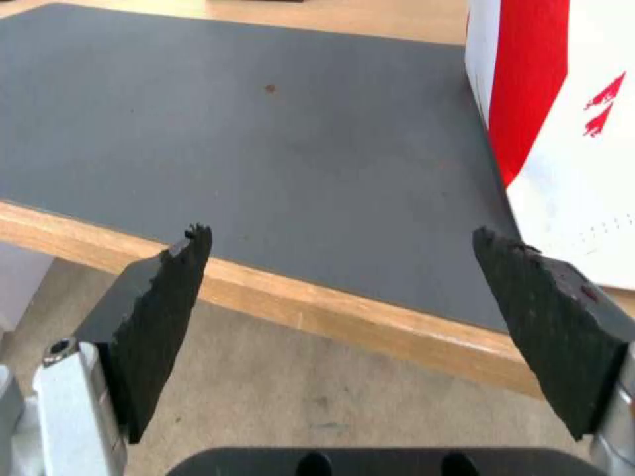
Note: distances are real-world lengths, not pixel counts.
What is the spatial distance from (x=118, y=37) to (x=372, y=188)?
0.489m

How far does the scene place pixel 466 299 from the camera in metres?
0.216

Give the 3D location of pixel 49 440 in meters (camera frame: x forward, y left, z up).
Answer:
(0.060, 0.050, -0.028)

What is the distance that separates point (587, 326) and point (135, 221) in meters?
0.292

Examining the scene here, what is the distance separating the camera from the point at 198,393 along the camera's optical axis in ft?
3.335

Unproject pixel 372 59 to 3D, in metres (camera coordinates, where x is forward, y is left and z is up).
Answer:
(0.480, -0.079, 0.201)

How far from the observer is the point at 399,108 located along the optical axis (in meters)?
0.389

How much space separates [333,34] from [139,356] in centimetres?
53.6

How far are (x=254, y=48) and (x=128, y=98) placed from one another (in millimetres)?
194

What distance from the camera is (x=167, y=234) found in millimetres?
261

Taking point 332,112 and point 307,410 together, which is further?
point 307,410

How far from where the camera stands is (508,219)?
265 millimetres

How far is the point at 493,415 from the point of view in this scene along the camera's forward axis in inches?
38.89

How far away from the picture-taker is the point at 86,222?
268mm

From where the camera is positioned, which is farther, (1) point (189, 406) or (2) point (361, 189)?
(1) point (189, 406)

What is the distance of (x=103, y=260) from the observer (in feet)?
0.838

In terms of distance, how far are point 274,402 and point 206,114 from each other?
2.598 ft

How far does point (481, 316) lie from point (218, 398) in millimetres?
962

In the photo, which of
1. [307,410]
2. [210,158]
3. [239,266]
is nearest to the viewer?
[239,266]

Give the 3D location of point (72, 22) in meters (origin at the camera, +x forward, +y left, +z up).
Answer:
(0.557, 0.429, 0.282)

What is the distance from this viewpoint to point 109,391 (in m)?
0.077

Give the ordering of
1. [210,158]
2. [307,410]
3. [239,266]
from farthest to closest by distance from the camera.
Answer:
[307,410]
[210,158]
[239,266]

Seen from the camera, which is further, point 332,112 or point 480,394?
point 480,394
